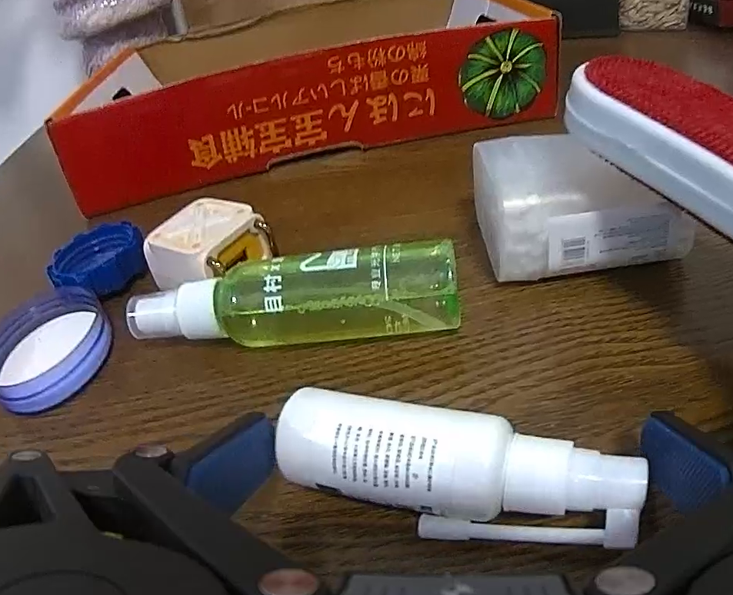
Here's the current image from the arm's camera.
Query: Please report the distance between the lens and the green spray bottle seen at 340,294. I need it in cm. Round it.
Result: 19
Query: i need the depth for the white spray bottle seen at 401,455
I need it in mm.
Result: 131
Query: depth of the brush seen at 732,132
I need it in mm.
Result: 143
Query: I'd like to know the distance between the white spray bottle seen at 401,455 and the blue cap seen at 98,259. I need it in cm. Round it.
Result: 20
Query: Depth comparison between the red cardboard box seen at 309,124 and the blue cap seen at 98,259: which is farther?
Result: red cardboard box
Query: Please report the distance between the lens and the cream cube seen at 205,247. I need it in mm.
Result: 222
